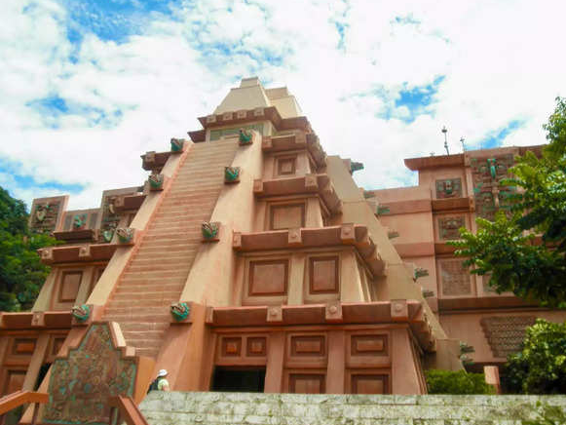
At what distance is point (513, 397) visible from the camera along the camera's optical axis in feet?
23.5

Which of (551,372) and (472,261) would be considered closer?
(472,261)

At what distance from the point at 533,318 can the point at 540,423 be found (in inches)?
569

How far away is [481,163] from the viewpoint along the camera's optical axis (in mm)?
23426

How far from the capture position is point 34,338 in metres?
16.4

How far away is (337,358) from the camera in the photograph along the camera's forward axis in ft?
44.1

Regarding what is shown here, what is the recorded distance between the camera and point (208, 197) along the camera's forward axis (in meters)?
18.0

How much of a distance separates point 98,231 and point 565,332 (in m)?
18.7

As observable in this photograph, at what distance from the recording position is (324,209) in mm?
19433

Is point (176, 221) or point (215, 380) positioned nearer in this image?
point (215, 380)

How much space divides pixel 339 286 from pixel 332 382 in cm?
299

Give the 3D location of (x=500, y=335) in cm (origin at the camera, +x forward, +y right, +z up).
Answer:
(1972, 781, -443)

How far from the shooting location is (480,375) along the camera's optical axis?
1294 centimetres

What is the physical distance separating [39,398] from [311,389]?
21.2 feet

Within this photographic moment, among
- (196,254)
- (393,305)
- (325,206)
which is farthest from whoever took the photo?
(325,206)

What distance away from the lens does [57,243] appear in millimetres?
25745

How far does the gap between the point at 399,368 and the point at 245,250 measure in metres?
5.79

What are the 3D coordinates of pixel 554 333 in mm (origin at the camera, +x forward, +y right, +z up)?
(9679, 4800, -2140)

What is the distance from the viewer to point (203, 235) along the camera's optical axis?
1577cm

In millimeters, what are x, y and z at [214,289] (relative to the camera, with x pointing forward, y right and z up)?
(15003, -1864, -2113)

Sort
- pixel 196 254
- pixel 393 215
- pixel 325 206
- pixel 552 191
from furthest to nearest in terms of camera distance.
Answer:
pixel 393 215
pixel 325 206
pixel 196 254
pixel 552 191

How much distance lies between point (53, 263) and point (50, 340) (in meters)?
3.77

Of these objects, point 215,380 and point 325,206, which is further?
point 325,206
